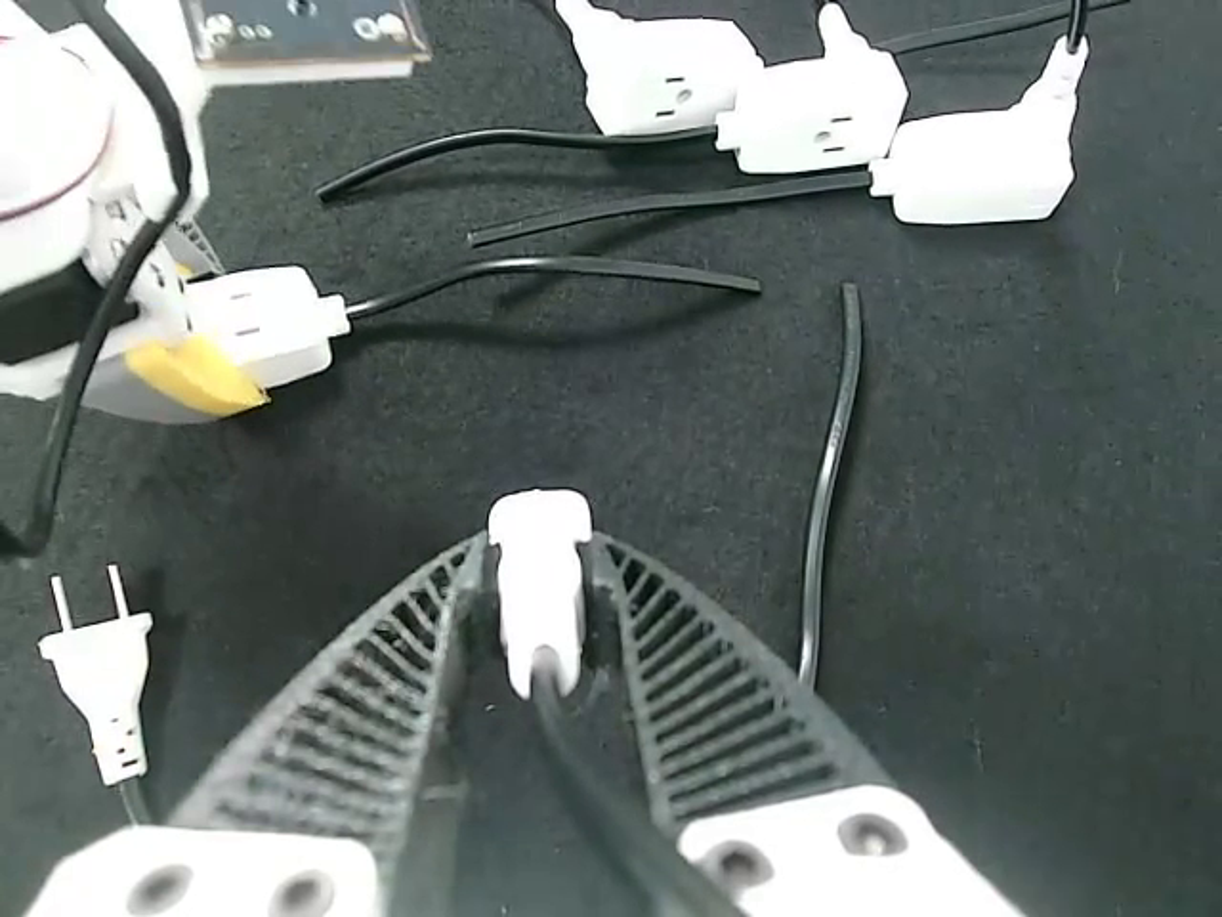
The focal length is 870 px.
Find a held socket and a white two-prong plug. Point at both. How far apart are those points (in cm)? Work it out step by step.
Held socket: pixel (258, 325), depth ≈ 23.9 cm
White two-prong plug: pixel (539, 575), depth ≈ 12.5 cm
Gap across the image ≈ 9.9 cm
Depth gap = 23.9 - 12.5 = 11.4 cm
Distance = √(gap across the image² + depth gap²) = √(9.9² + 11.4²) = 15.1 cm
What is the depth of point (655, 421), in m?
0.250
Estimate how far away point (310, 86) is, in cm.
29.5
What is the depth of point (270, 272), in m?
0.247
